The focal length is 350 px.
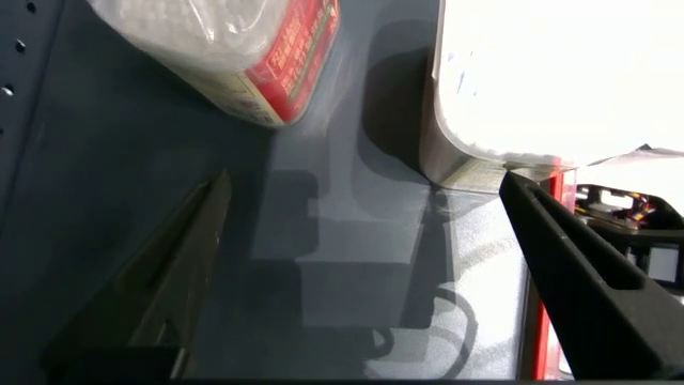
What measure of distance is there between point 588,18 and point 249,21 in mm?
100

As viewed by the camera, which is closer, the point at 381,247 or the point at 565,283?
the point at 565,283

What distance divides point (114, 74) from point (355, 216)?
0.166m

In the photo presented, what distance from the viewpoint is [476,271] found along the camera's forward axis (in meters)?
0.171

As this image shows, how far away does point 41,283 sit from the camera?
0.637 feet

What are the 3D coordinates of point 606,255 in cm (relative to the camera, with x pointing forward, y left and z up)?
(8.6, -6.5, -1.4)

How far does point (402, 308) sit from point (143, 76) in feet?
0.640

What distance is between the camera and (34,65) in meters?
0.205

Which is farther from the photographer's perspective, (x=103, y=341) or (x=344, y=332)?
(x=344, y=332)

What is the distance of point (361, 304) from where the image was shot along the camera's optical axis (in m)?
0.175

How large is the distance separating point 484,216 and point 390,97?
77 mm

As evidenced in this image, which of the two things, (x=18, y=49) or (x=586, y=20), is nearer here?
(x=586, y=20)

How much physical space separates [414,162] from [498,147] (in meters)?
0.083

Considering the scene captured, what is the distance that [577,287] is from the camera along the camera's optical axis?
8.5cm

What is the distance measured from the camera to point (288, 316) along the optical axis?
0.178 meters

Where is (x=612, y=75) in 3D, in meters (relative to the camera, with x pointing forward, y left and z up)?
(0.099, -0.077, 0.035)

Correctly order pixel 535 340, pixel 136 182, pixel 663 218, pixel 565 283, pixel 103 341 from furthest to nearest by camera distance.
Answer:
pixel 663 218
pixel 136 182
pixel 535 340
pixel 565 283
pixel 103 341

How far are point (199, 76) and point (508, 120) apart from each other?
10.9 centimetres

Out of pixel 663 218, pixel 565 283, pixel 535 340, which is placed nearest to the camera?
pixel 565 283

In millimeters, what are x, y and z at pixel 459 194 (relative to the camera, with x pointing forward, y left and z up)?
(176, -59, 2)

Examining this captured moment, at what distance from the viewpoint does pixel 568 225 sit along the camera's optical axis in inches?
3.79

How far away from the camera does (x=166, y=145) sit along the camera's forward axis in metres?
0.198

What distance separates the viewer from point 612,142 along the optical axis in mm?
97
